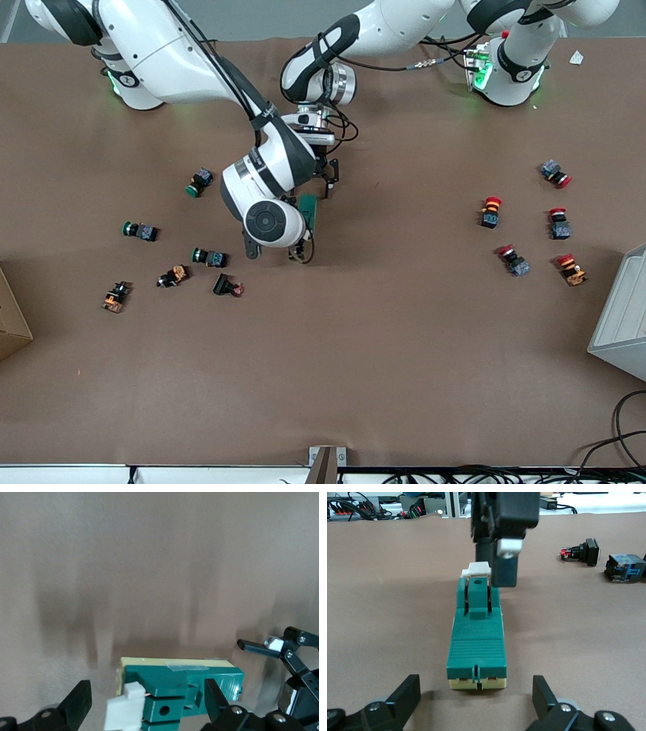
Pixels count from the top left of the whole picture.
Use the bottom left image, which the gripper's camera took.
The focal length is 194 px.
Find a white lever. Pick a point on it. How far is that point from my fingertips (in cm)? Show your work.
Where the fingertips would meet: at (148, 682), depth ~ 16.4 cm
White lever: at (125, 711), depth ~ 13.3 cm
Ahead = object depth - fingertip depth = 13.3 - 16.4 = -3.1 cm
Right of the fingertips ~ -1.4 cm
Down from the fingertips ~ 0.9 cm
Distance = sqrt(ahead**2 + right**2 + down**2) = sqrt((-3.1)**2 + (-1.4)**2 + 0.9**2) = 3.5 cm
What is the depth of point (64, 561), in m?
0.146
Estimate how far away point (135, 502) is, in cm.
15.3
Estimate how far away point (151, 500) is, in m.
0.156
